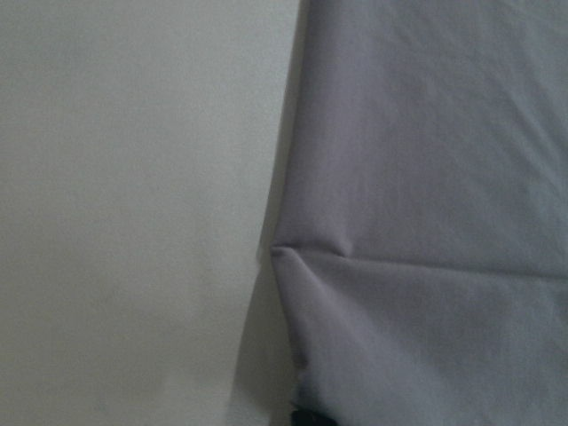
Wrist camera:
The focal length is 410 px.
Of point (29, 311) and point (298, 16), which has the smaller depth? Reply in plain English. Of point (29, 311) and point (298, 16), the one in front from the camera's view is point (29, 311).
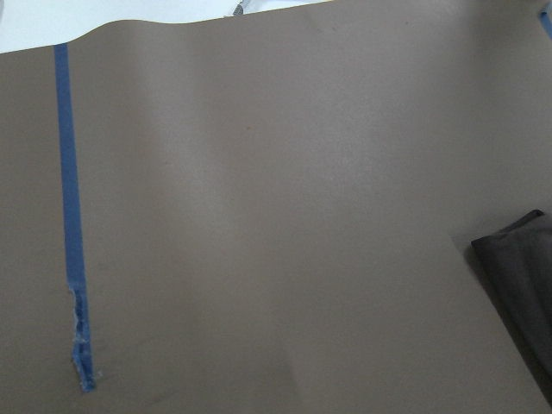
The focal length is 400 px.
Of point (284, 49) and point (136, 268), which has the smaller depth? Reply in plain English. Of point (284, 49) and point (136, 268), the one in front from the camera's view is point (136, 268).
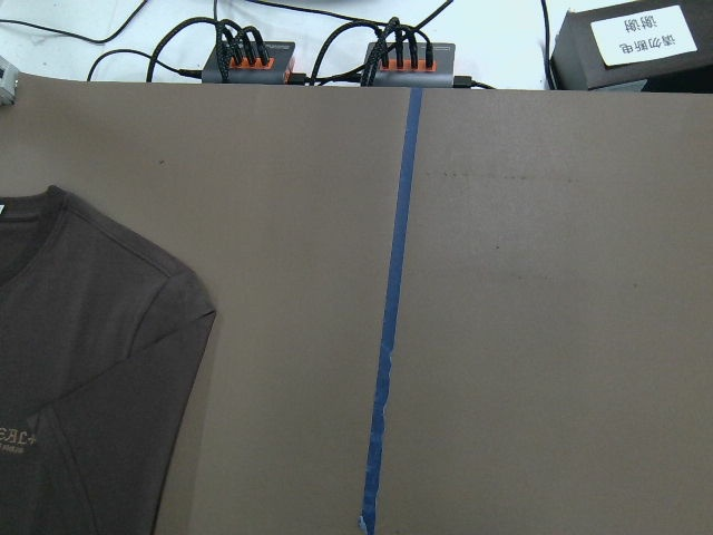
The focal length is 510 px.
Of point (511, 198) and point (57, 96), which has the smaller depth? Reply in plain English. Of point (511, 198) and point (57, 96), the one in front from the camera's view is point (511, 198).
